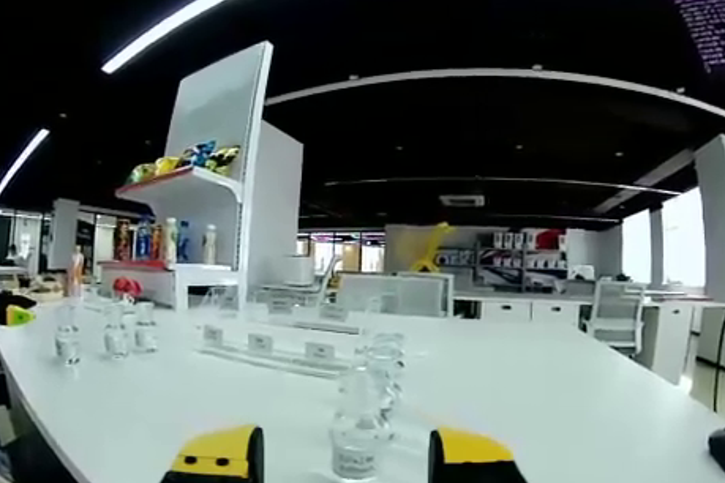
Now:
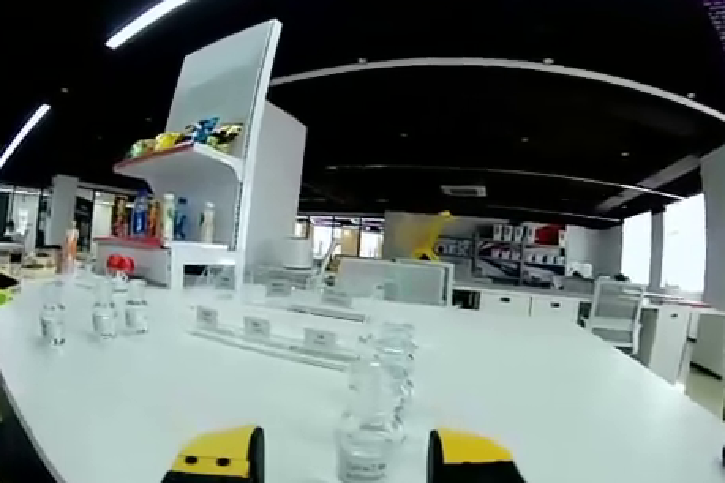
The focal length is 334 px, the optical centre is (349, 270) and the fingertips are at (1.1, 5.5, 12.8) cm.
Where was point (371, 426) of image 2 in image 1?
[363, 426]
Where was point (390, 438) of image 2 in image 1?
[378, 434]
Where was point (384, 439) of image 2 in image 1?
[373, 436]
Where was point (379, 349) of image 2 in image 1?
[370, 357]
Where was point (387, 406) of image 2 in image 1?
[374, 405]
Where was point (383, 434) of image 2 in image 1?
[372, 432]
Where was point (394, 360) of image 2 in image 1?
[380, 365]
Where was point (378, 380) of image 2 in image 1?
[364, 383]
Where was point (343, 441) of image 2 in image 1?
[337, 438]
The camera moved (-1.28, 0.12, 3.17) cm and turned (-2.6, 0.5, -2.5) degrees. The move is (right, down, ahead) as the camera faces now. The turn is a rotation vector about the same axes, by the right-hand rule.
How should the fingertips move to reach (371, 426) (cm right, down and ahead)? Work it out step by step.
Match in image 1: (363, 426)
Lens distortion: too large to triangulate
Depth ≈ 19.5 cm
Right of the camera ≈ 1.4 cm
Down from the camera ≈ 10.0 cm
Offset = (right, down, depth) - fingertips = (1.4, 10.0, 19.5) - (1.1, 5.5, 12.8) = (0.3, 4.5, 6.7) cm
Between the fingers? no
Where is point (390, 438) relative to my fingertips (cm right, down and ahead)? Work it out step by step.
Match in image 1: (378, 434)
Lens distortion: too large to triangulate
Depth ≈ 19.5 cm
Right of the camera ≈ 2.7 cm
Down from the camera ≈ 10.9 cm
Offset = (right, down, depth) - fingertips = (2.7, 10.9, 19.5) - (1.1, 5.5, 12.8) = (1.6, 5.4, 6.7) cm
Between the fingers? no
